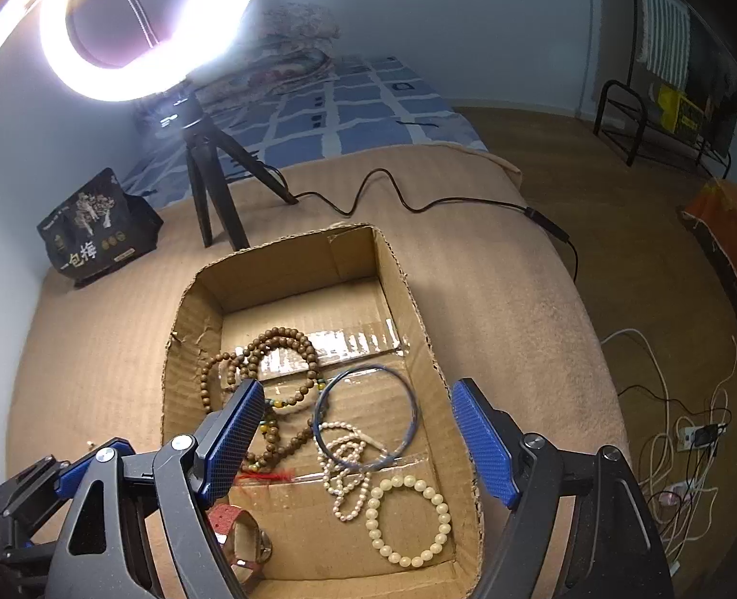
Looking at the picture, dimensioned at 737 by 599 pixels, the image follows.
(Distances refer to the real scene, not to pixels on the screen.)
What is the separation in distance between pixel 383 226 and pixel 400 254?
0.146ft

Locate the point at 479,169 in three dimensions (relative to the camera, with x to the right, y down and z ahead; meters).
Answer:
(0.155, -0.179, 0.361)

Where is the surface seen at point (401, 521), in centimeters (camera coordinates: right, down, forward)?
(2.3, 14.2, 14.9)

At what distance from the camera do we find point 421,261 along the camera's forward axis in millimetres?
275

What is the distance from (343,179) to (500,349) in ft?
0.942

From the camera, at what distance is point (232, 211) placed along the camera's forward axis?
254 mm

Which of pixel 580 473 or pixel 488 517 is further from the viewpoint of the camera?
pixel 488 517

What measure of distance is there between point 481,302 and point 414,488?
0.523ft

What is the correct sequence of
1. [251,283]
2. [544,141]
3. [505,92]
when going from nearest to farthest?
1. [251,283]
2. [544,141]
3. [505,92]

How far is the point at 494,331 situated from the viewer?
0.226 metres

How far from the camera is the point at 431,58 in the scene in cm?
105.7

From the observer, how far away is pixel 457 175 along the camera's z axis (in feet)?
1.160

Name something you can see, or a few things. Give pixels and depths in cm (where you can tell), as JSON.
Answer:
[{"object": "small tripod", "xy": [215, 193], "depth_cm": 23.8}, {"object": "open cardboard box", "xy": [197, 320], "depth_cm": 21.8}, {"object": "cream bead bracelet", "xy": [407, 522]}, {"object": "tan blanket", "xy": [484, 292], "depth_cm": 24.9}, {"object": "thin blue bangle", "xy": [364, 416]}, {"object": "small pearl strand", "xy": [341, 472]}]

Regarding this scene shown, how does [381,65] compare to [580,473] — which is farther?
[381,65]

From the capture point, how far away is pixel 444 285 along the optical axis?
0.257 m

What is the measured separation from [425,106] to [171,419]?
69.2cm

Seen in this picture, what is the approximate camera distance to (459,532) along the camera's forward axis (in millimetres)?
127

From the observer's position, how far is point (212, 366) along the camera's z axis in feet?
0.719
